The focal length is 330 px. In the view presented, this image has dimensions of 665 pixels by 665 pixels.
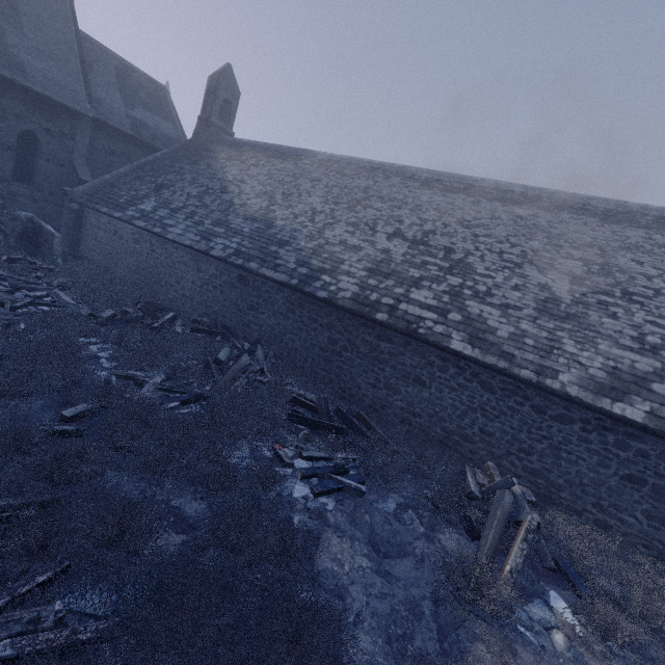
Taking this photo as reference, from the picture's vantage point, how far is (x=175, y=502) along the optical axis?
480cm

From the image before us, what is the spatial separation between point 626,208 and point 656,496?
9.78 meters

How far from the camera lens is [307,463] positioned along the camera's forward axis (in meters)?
6.64

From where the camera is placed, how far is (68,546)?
11.4ft

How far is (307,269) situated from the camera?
1105cm

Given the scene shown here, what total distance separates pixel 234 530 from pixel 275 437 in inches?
93.7

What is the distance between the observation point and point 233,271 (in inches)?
474

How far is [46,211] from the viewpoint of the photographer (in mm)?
17641

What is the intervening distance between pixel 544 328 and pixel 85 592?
9786mm

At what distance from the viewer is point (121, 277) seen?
15336mm

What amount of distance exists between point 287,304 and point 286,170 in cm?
903

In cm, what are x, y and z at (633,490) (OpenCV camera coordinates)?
(621, 327, 687)

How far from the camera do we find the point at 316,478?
20.7ft

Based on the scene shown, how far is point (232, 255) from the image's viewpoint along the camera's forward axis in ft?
39.6

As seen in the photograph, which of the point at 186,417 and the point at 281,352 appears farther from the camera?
the point at 281,352

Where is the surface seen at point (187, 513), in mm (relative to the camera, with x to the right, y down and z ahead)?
(-2032, 2541, 4660)

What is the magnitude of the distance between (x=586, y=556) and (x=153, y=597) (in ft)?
23.0

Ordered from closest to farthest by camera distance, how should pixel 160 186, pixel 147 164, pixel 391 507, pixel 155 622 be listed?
pixel 155 622 → pixel 391 507 → pixel 160 186 → pixel 147 164

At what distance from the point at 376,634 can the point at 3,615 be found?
3737mm

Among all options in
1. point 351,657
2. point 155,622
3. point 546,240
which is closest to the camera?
point 155,622

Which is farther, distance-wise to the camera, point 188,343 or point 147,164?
point 147,164

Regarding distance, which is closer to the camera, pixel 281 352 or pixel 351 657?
pixel 351 657

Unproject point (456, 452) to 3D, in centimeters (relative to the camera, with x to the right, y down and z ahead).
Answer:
(306, 296, 820)
